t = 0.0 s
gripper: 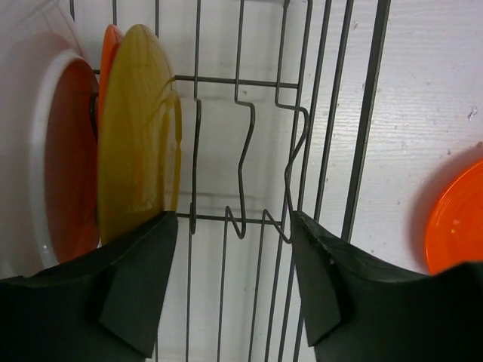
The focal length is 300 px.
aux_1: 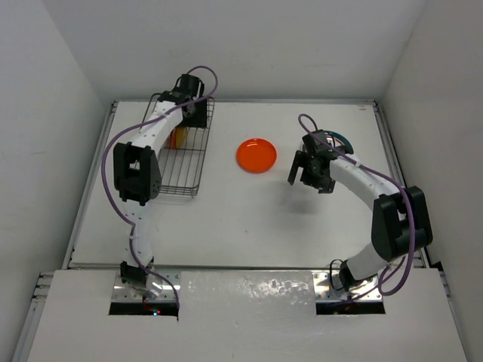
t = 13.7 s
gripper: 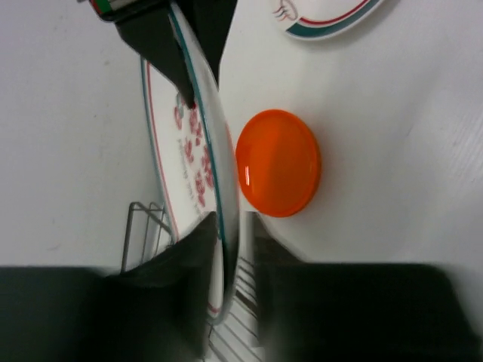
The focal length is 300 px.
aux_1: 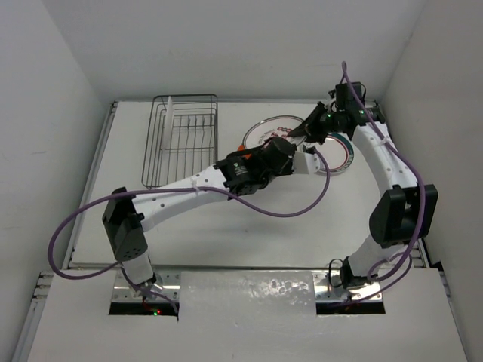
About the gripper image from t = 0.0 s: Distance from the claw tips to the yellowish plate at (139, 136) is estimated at 0.059 m.
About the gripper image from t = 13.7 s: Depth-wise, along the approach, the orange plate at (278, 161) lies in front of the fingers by 0.215 m.
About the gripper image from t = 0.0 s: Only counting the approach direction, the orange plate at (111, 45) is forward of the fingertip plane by 0.044 m.
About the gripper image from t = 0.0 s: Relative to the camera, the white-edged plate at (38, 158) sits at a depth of 0.106 m.
